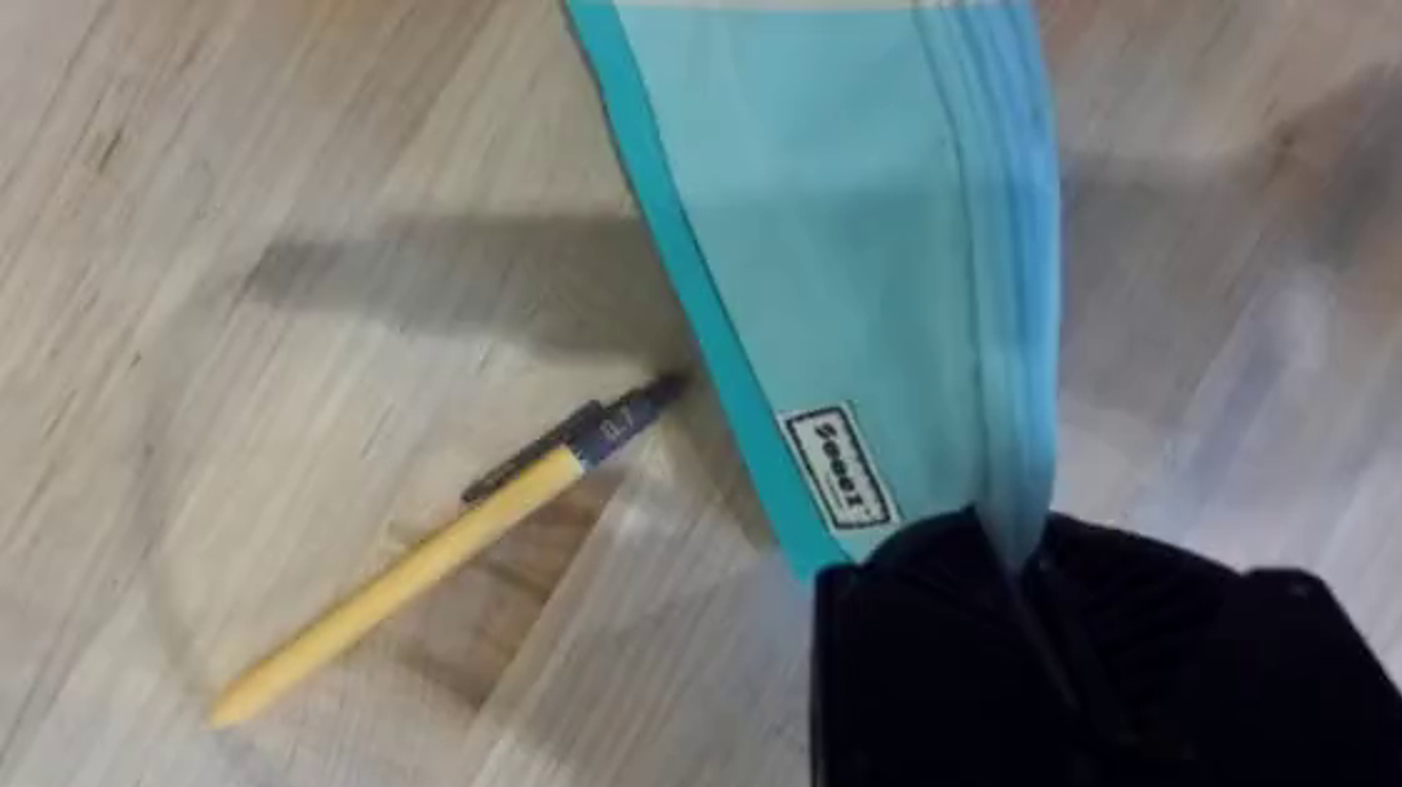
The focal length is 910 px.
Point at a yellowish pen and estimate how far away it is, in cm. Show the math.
Position in the image: (438, 563)
Endpoints: (211, 710), (676, 373)
Size in pixels = √((676 - 211)² + (710 - 373)²) = 574 px
Actual size ≈ 14.7 cm
Depth = focal length × actual size / size in pixels = 910 × 14.7 / 574 = 23.3 cm
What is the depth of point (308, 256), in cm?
23.1
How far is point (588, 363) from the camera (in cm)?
24.7
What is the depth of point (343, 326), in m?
0.234
